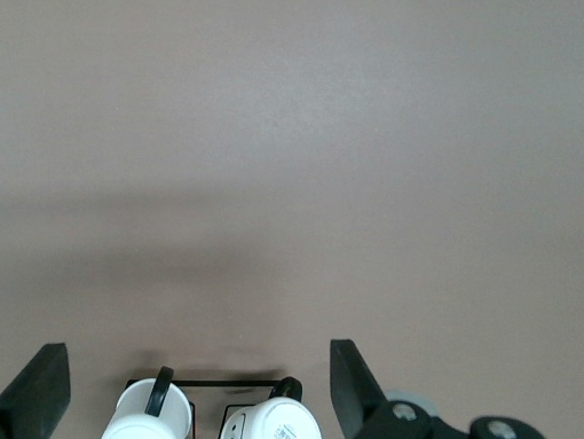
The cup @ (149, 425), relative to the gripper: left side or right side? left
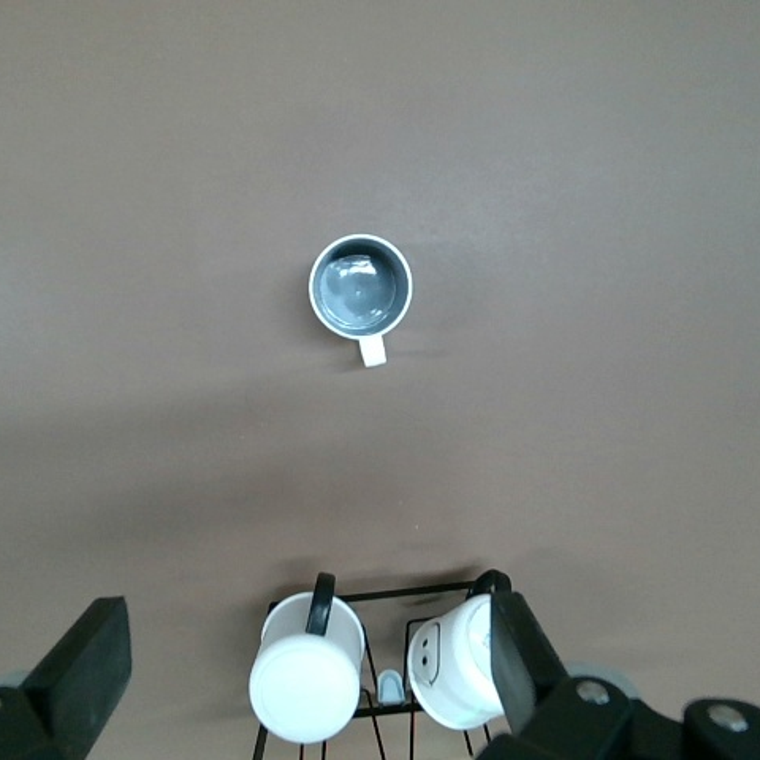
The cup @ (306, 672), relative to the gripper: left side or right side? left
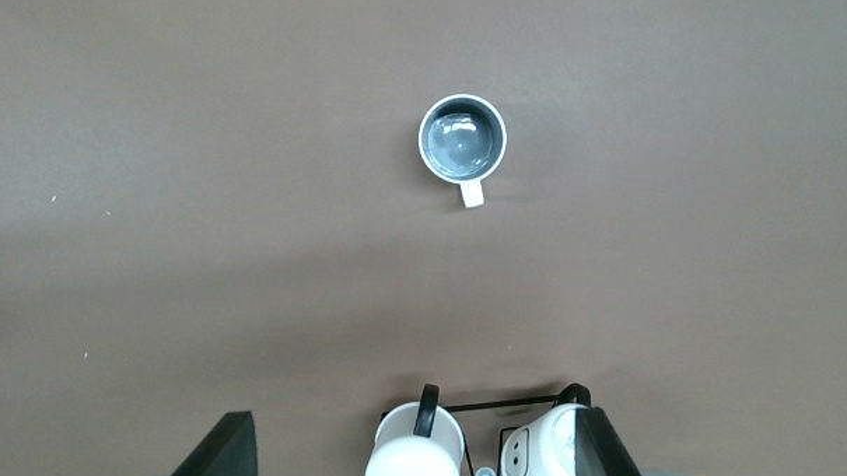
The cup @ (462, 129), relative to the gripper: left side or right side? right
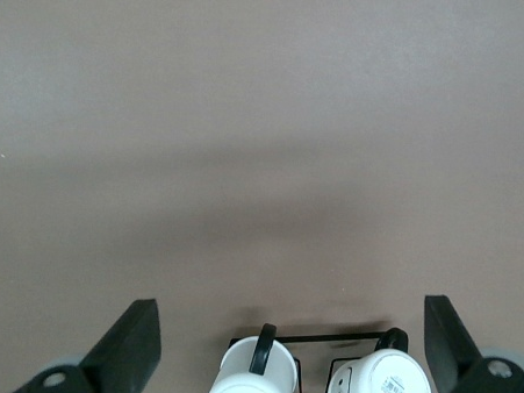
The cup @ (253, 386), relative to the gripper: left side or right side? left
